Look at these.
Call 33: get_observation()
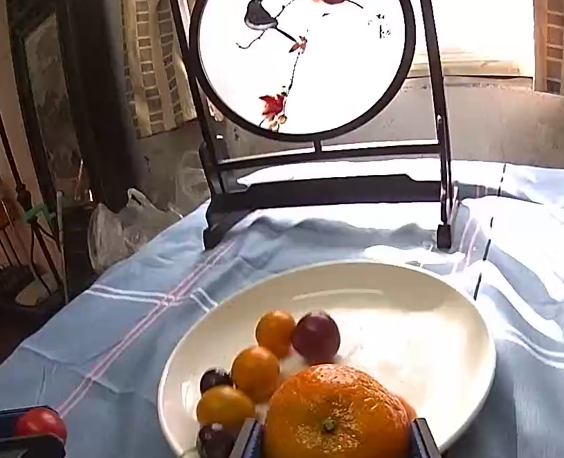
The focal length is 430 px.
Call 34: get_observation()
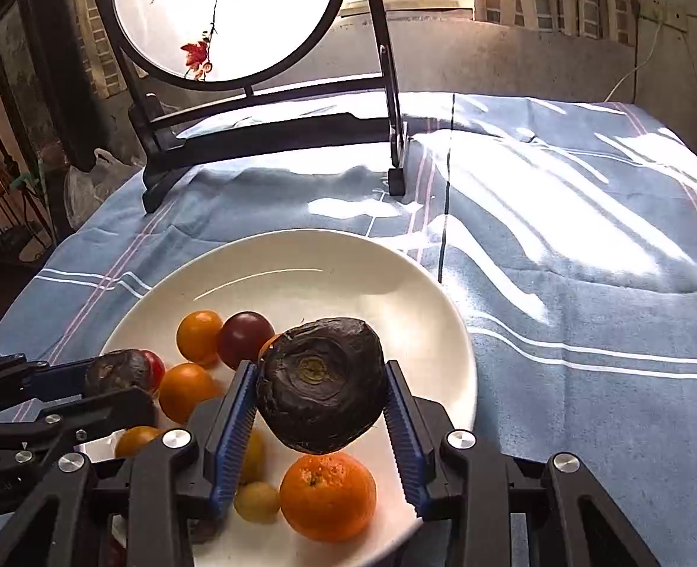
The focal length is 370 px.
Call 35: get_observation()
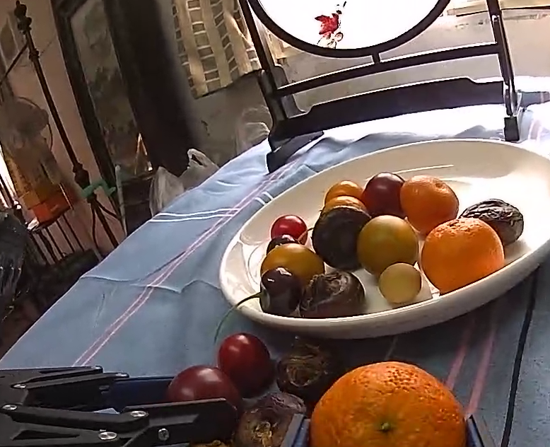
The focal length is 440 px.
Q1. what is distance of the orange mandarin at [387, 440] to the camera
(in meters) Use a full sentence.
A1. The range from the camera to the orange mandarin at [387, 440] is 0.09 metres.

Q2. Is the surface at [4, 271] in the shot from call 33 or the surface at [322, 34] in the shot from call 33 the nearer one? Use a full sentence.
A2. Comparing the surface at [4, 271] in the shot from call 33 with the surface at [322, 34] in the shot from call 33, the nearer to the camera is the surface at [322, 34] in the shot from call 33.

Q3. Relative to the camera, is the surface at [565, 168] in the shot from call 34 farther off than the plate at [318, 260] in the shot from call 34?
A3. Yes

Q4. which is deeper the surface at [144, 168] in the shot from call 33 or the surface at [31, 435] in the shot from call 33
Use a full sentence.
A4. Seen from the camera, of the surface at [144, 168] in the shot from call 33 and the surface at [31, 435] in the shot from call 33 the further one is the surface at [144, 168] in the shot from call 33.

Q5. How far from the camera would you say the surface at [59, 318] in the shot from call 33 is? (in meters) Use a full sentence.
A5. The camera sees the surface at [59, 318] in the shot from call 33 at a depth of 0.53 metres.

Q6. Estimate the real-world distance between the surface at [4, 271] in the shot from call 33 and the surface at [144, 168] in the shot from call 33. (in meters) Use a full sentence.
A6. The 3D distance between the surface at [4, 271] in the shot from call 33 and the surface at [144, 168] in the shot from call 33 comes to 1.96 metres.

